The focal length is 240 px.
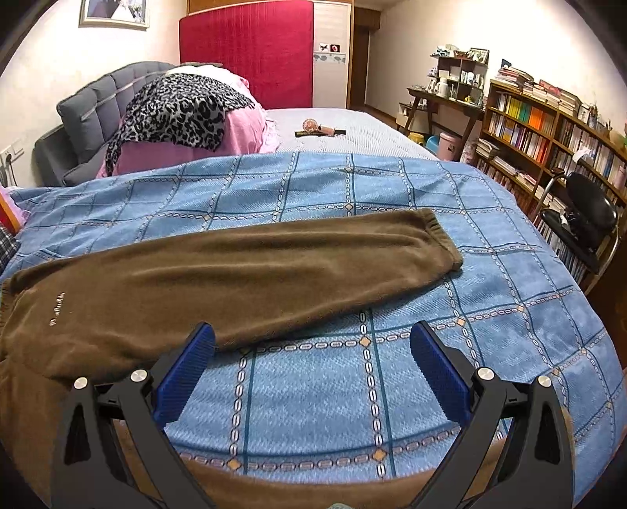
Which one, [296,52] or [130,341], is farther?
[296,52]

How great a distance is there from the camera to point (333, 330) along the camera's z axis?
25.9 centimetres

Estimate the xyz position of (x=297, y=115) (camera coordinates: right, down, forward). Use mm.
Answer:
(-115, -1236, 1855)

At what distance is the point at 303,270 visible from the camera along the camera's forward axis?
0.999 feet

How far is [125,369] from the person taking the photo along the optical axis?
181mm

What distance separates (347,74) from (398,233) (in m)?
3.77

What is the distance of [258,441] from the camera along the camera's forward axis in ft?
0.54

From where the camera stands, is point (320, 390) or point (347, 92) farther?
point (347, 92)

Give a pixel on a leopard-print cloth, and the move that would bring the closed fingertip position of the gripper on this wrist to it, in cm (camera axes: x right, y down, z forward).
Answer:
(176, 110), offset (-52.8, -61.5, 58.4)

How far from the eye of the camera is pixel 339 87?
300.1cm

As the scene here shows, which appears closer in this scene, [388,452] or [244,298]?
[388,452]

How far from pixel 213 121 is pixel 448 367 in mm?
997

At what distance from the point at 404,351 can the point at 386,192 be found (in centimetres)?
32.1

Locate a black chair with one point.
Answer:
(584, 219)

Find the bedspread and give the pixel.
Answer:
(392, 372)

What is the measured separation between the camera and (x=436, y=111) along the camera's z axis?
2.54 m

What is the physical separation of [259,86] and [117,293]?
324.5 cm

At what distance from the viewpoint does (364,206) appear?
16.83 inches

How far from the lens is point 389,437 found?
16.6cm

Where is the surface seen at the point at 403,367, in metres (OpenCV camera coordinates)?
(0.098, 0.118, 0.221)
